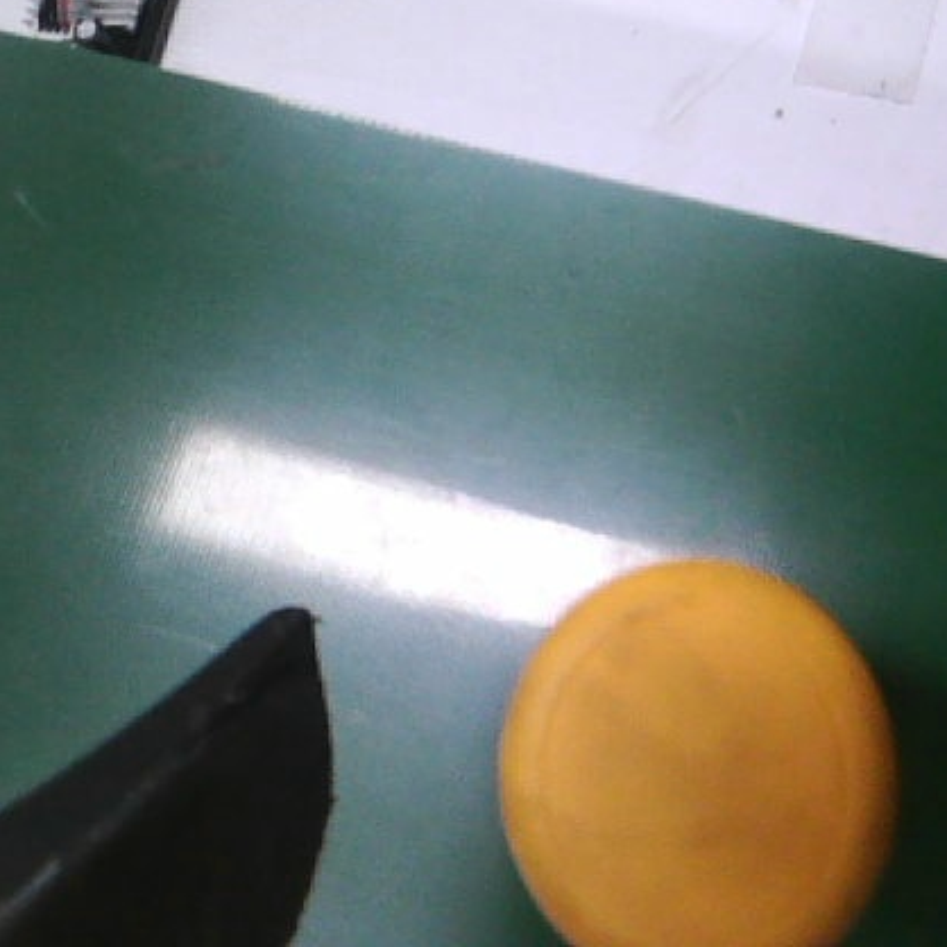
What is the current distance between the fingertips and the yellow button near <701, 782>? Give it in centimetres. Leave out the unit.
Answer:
1.4
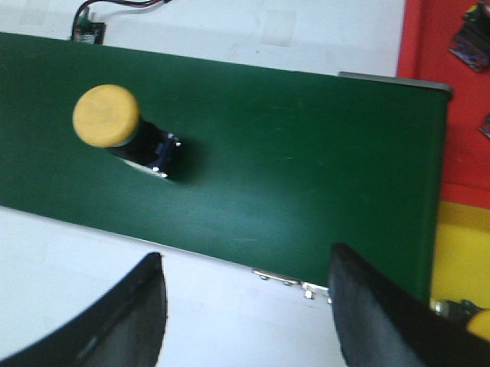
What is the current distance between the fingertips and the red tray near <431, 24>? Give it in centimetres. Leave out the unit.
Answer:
34.5
